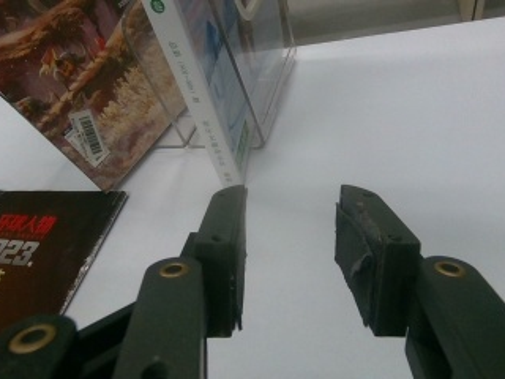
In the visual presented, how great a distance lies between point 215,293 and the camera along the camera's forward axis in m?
0.076

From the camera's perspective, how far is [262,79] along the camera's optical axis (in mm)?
293

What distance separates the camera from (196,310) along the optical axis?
0.192 ft

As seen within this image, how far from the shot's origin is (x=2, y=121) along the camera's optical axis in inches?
19.91

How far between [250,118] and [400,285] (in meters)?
0.221

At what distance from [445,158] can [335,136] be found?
84mm

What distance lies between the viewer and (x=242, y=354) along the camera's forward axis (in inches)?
7.70

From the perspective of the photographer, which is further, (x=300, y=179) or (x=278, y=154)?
(x=278, y=154)

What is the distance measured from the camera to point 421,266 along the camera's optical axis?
67 millimetres

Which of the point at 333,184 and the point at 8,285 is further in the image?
the point at 8,285

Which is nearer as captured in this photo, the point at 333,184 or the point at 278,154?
the point at 333,184

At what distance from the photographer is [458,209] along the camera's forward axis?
21.0 cm

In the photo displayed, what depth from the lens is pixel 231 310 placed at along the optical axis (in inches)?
3.02

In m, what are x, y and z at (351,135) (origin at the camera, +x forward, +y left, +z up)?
(0.277, -0.080, 0.044)

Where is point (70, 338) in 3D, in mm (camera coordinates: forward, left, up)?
(55, 29, -24)

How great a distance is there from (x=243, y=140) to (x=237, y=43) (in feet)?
0.231

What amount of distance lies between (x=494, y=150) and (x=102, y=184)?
1.014ft
